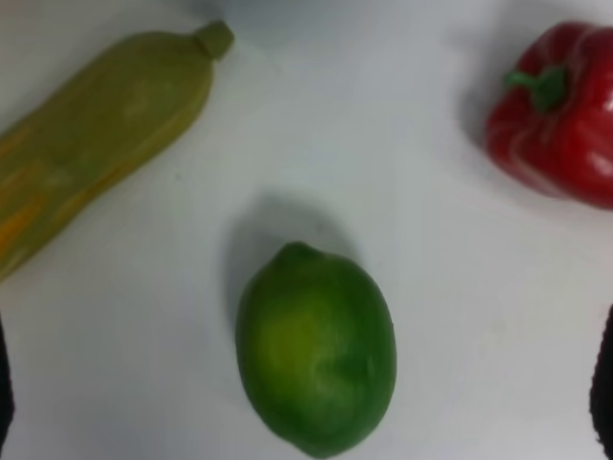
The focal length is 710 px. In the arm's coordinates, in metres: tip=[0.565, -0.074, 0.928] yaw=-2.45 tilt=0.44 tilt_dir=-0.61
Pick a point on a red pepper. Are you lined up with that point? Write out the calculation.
Red pepper: at (577, 127)
Where the gripper would land: (343, 283)
Gap right in the picture ≈ 0.076 m
Gap up in the picture ≈ 0.053 m
Picture right, in the arm's axes = (cos(yaw), sin(yaw)) = (cos(-2.45), sin(-2.45)) = (-0.770, -0.638)
Picture up, in the arm's axes = (-sin(yaw), cos(yaw)) = (0.638, -0.770)
Move = gap right * picture right + gap up * picture up = 0.076 * (-0.770, -0.638) + 0.053 * (0.638, -0.770) = (-0.025, -0.089) m
New position = tip + move = (0.565, -0.074) + (-0.025, -0.089) = (0.540, -0.163) m
Distance to move = sqrt((-0.025)^2 + (-0.089)^2) = 0.092 m
Lined up (within 0.02 m)? 0.092 >= 0.02, so no
